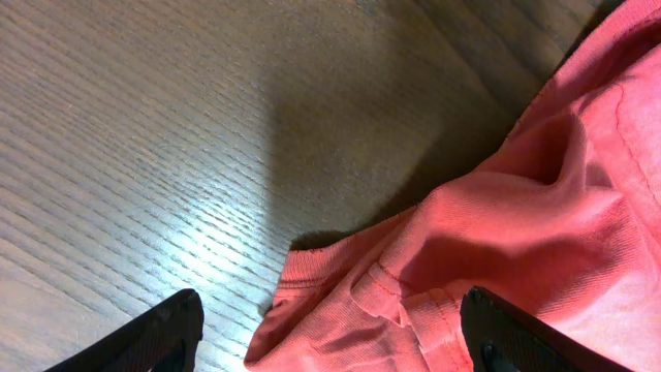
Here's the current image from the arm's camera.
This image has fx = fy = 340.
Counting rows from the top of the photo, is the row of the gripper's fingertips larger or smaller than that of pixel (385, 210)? larger
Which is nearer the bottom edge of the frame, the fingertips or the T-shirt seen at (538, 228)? the fingertips
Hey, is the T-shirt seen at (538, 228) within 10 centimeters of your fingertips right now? yes
